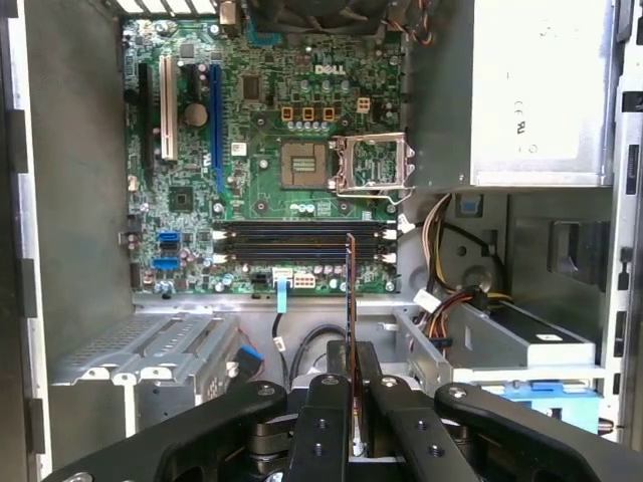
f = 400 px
The square CPU socket at (302, 158) and the motherboard at (242, 114) are 6.6 cm apart.
A grasp on the square CPU socket at (302, 158) requires a jaw opening of about 4.0 cm.
